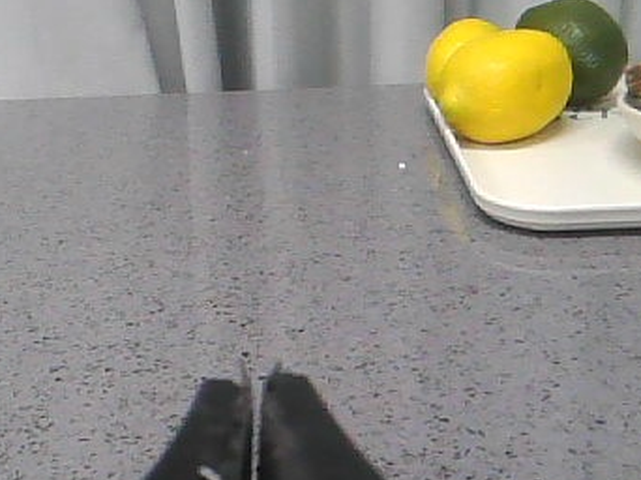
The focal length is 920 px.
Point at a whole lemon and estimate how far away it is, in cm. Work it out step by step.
Location: (506, 81)
Edge pixels: (443, 85), (570, 85)
Apparent size = 570 - 443 = 127 px
True size ≈ 7.1 cm
Depth = focal length × true size / apparent size = 920 × 7.1 / 127 = 51.4 cm
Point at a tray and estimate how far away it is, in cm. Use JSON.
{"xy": [581, 175], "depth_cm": 47.1}
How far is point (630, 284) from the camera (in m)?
0.359
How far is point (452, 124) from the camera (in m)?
0.524
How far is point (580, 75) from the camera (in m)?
0.562
